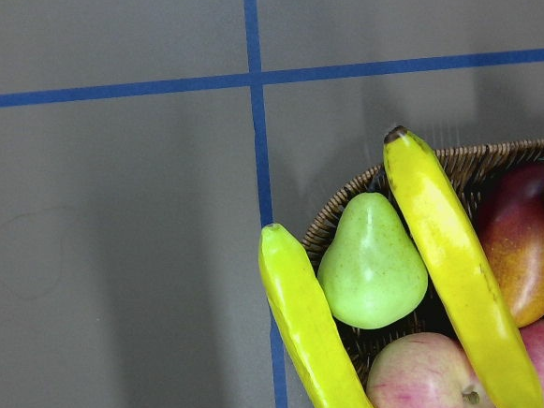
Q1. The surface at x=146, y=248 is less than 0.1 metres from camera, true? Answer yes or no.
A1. no

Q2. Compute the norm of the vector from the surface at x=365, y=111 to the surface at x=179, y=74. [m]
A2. ~0.15 metres

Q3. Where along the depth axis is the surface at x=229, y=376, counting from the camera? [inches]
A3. ~14 inches

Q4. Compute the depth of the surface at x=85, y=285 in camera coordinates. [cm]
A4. ~35 centimetres

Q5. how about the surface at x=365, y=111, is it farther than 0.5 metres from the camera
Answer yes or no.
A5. no

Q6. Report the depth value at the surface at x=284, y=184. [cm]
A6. ~35 centimetres

